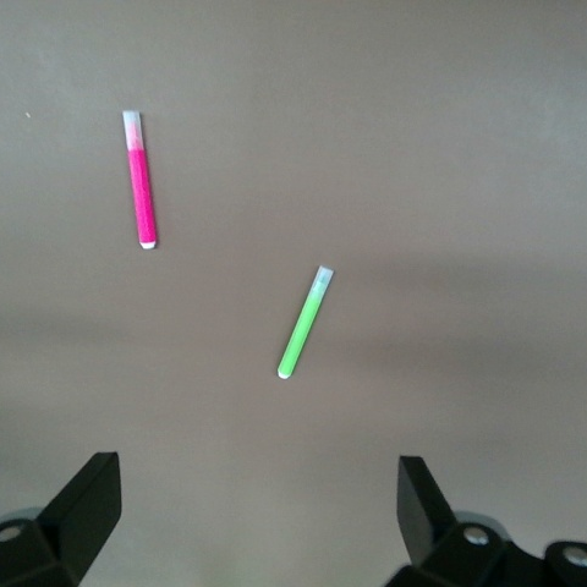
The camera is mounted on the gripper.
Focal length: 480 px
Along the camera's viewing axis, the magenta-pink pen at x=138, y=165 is 18 inches out.
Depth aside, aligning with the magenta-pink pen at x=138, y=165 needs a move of 6 inches to the left and 6 inches up.
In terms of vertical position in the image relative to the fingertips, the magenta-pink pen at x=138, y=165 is further up.
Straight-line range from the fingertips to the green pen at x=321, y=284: 14 inches.
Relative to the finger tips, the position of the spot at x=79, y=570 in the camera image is lower.
